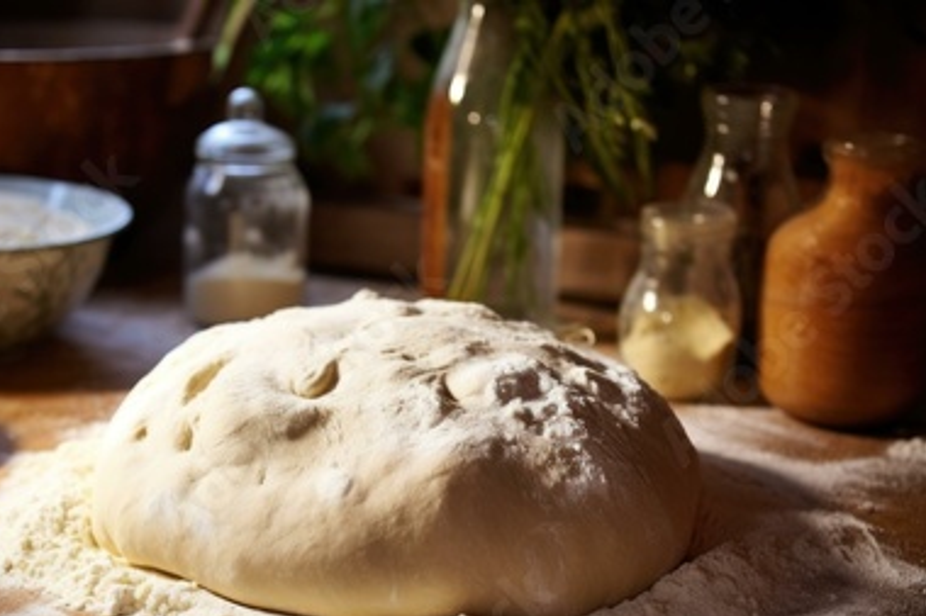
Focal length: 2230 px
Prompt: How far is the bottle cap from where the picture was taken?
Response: 4.5 ft

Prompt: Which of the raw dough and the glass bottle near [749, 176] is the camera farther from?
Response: The glass bottle

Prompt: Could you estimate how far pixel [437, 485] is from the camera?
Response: 3.3 ft

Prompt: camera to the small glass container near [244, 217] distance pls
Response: 4.6 ft

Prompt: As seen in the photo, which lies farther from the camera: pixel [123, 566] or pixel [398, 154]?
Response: Pixel [398, 154]

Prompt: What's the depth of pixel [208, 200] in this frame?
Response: 4.6 ft

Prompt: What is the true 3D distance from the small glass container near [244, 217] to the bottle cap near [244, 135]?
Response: 0.2 ft

